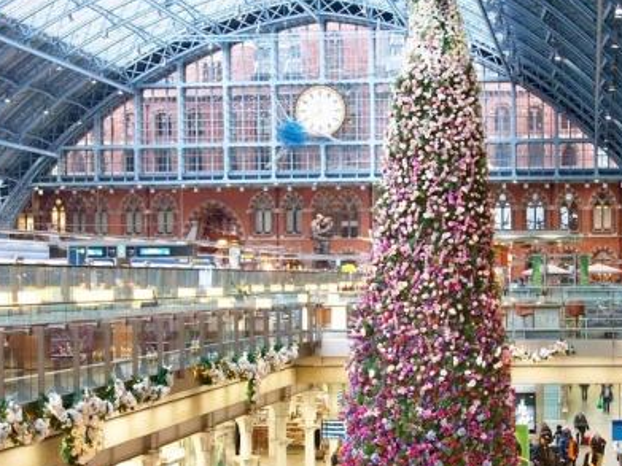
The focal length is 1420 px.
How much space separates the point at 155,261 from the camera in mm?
60367

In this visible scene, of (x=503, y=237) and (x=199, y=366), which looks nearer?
(x=199, y=366)

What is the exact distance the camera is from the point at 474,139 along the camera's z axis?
16947 millimetres

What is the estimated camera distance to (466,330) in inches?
655

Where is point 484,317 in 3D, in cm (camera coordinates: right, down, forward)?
(205, 100, 1678)

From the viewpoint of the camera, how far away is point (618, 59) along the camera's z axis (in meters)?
49.7

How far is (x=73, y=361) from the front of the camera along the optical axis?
19.7 metres

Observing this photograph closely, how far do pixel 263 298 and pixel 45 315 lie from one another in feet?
51.4

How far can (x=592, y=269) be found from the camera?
6786cm

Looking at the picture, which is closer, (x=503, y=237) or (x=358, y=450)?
(x=358, y=450)

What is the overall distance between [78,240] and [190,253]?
6217 mm

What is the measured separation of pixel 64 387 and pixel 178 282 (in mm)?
12915

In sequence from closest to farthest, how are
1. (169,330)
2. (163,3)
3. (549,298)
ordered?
(169,330) < (549,298) < (163,3)

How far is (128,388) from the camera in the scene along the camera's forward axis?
21887 millimetres

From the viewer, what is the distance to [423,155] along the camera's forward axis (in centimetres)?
1672

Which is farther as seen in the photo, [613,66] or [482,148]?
[613,66]

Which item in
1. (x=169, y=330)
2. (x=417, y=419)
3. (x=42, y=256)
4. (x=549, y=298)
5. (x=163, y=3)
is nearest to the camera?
(x=417, y=419)

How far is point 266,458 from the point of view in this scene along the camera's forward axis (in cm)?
4981

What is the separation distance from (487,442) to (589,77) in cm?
4208

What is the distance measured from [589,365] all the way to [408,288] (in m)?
24.7

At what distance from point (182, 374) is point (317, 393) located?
1623cm

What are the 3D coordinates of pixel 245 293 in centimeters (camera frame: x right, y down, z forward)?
(-160, 148, 3509)

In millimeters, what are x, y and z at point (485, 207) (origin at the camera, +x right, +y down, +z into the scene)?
(2101, -305, 17046)
